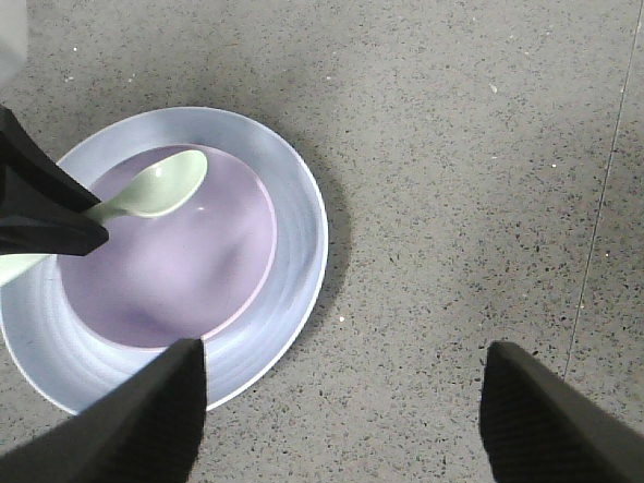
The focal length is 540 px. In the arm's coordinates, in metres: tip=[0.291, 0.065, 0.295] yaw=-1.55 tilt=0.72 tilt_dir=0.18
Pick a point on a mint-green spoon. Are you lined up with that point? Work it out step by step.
Mint-green spoon: pixel (166, 184)
Where the gripper would land, going straight down: (391, 416)
Error right in the image ≈ -0.118 m
Error up in the image ≈ 0.116 m
Image right, in the arm's axes = (cos(yaw), sin(yaw)) = (cos(-1.55), sin(-1.55)) = (0.021, -1.000)
Image up, in the arm's axes = (-sin(yaw), cos(yaw)) = (1.000, 0.021)
Move = error right · image right + error up · image up = -0.118 · (0.021, -1.000) + 0.116 · (1.000, 0.021) = (0.114, 0.120) m
Goal = tip + move = (0.291, 0.065) + (0.114, 0.120) = (0.405, 0.185) m
Distance to move = √(0.114² + 0.120²) = 0.166 m
Lined up (within 0.02 m)? 0.166 ≥ 0.02, so no
